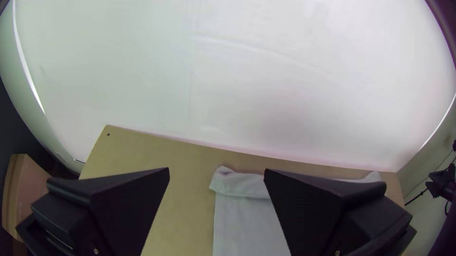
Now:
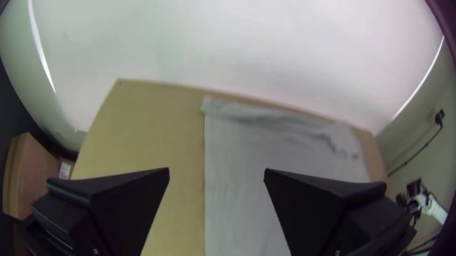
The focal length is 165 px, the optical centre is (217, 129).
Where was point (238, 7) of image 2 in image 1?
[273, 32]
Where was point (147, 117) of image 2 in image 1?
hidden
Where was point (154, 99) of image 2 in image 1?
[149, 163]
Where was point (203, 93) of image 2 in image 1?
[215, 156]
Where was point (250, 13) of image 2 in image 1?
[290, 44]
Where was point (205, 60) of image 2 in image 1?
[219, 111]
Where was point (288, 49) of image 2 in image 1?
[334, 97]
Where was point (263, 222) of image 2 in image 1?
out of view
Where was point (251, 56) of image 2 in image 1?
[285, 107]
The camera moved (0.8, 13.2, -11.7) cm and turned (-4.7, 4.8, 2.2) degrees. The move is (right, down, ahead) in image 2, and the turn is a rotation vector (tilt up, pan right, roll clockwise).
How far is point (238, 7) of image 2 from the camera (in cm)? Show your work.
Match in image 1: (273, 32)
Lens distortion: too large to triangulate
Estimated depth ~ 30.4 cm
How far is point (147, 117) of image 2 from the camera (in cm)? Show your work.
Match in image 1: hidden, so can't triangulate
Estimated depth ~ 37.8 cm
